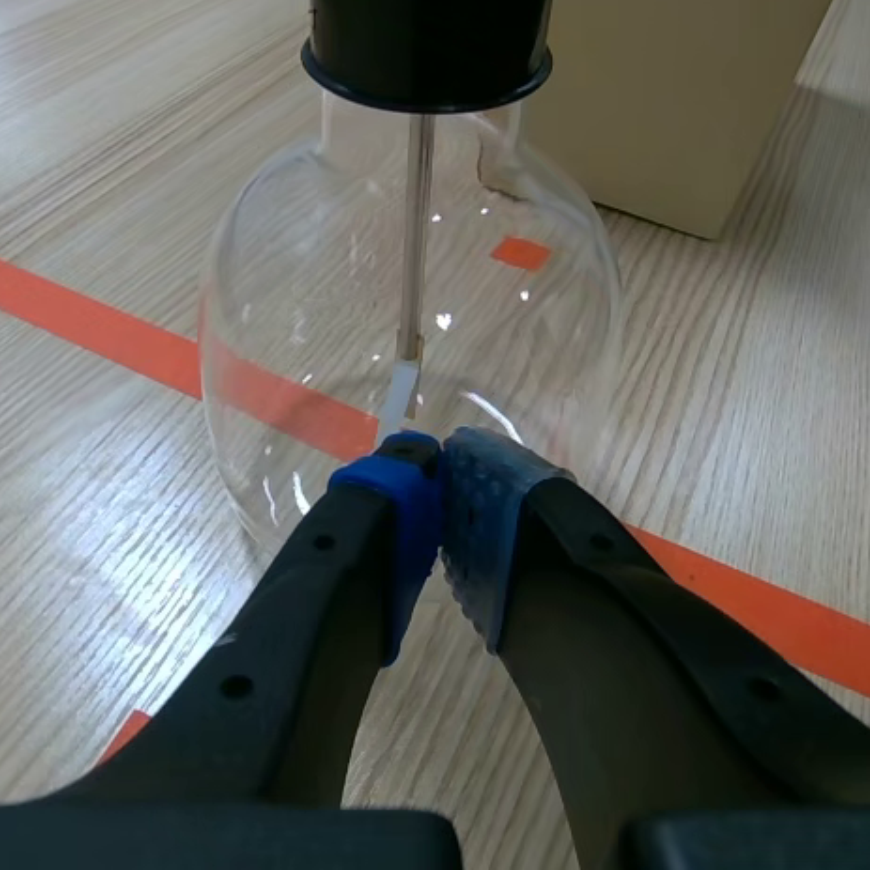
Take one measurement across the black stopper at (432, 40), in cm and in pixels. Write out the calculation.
Real size ≈ 3.5 cm
Opposite edges: (309, 40), (543, 40)
Apparent size = 543 − 309 = 234 px
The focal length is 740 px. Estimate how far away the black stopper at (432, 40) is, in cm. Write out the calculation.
Depth = focal length × real size ÷ apparent size = 740 × 3.5 ÷ 234 = 11.1 cm
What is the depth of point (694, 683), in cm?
6.8
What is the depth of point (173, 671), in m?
0.168
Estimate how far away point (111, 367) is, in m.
0.231
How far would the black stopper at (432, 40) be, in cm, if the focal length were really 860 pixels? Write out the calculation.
Depth = focal length × real size ÷ apparent size = 860 × 3.5 ÷ 234 = 12.9 cm
